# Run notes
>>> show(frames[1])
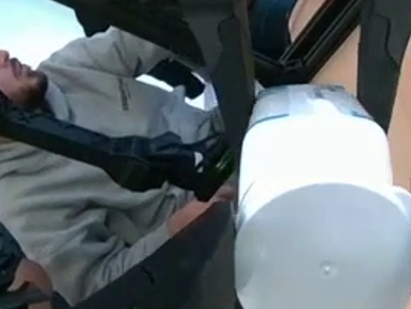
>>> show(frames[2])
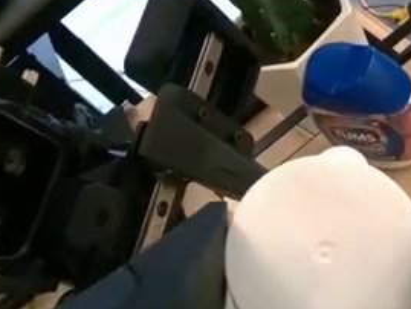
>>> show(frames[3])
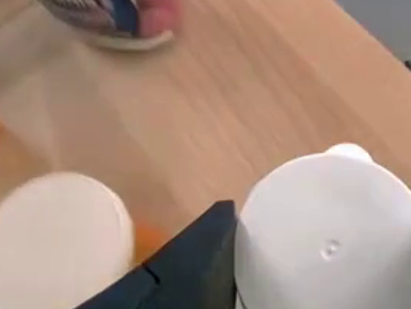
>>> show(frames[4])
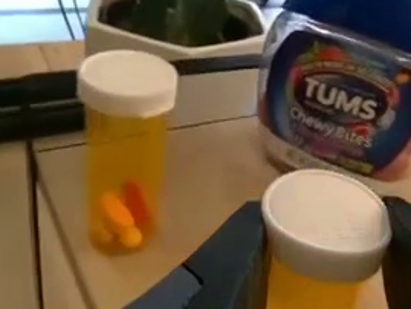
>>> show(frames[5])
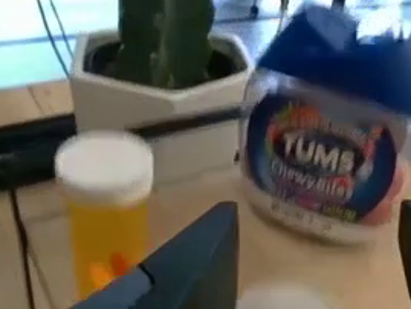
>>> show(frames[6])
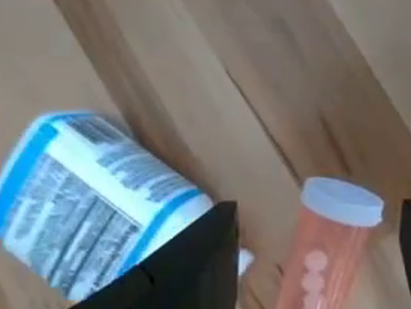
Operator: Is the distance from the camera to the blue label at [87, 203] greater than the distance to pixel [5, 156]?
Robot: Nope.
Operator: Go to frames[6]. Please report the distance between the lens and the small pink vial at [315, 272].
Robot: About 0.166 meters.
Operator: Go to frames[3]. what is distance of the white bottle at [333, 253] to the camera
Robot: About 0.091 meters.
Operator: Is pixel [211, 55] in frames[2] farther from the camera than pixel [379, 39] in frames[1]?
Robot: Yep.
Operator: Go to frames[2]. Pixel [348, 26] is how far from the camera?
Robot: About 0.447 meters.
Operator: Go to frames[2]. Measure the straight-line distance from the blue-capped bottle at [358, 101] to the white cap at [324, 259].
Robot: About 0.199 meters.
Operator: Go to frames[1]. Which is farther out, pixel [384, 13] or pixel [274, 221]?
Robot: Pixel [384, 13].
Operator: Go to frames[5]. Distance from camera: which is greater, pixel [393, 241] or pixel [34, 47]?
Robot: Pixel [34, 47].
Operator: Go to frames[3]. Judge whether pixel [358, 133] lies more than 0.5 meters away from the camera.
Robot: Nope.
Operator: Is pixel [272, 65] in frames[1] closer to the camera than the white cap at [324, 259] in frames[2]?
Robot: Nope.
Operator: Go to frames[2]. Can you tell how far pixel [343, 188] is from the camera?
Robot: About 0.093 meters.
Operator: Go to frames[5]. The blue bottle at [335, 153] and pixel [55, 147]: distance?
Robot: About 0.364 meters.
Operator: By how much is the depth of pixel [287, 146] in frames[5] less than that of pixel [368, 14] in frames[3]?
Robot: 1.162 meters.
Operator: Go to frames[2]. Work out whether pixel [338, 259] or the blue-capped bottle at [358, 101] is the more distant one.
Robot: The blue-capped bottle at [358, 101].
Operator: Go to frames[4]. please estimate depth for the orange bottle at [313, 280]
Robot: About 0.087 meters.
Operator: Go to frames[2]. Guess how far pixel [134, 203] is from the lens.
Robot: About 0.189 meters.
